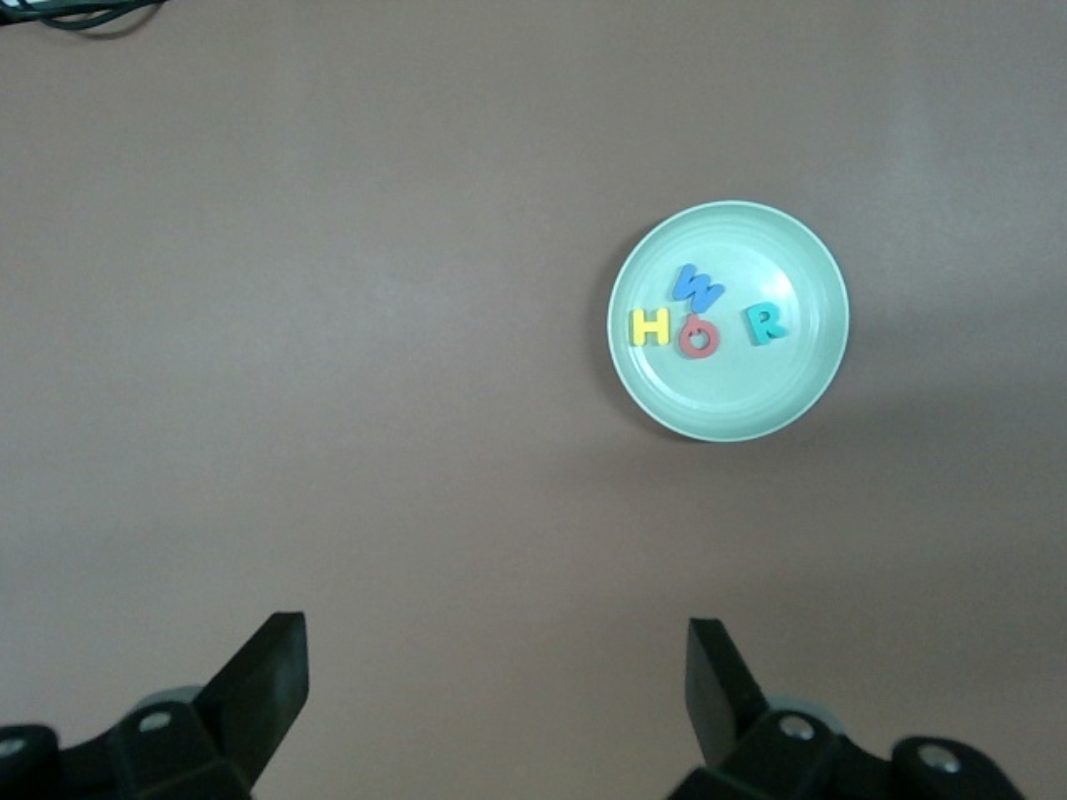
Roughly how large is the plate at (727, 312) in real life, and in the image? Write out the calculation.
Actual span ≈ 20.0 cm
Edge pixels: (642, 407), (814, 235)
Span in pixels = √((814 - 642)² + (407 - 235)²) = 243 px
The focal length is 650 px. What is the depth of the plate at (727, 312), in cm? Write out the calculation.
Depth = focal length × actual span / span in pixels = 650 × 20.0 / 243 = 53.5 cm
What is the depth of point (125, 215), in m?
0.574
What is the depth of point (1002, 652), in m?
0.588
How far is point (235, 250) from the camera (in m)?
0.574
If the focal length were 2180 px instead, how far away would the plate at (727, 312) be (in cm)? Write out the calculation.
Depth = focal length × actual span / span in pixels = 2180 × 20.0 / 243 = 179.4 cm
